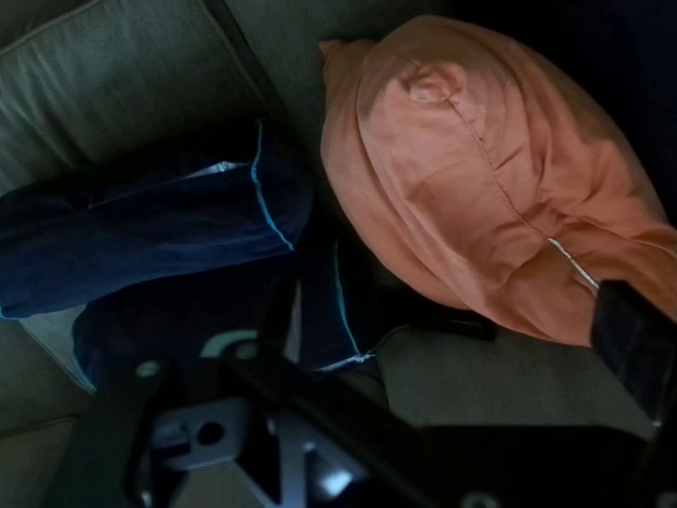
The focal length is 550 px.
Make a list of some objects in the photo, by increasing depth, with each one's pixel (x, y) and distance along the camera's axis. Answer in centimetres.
dark blue bolster pillow: [181, 321], 68.7 cm
gray sofa cushion: [53, 330], 90.6 cm

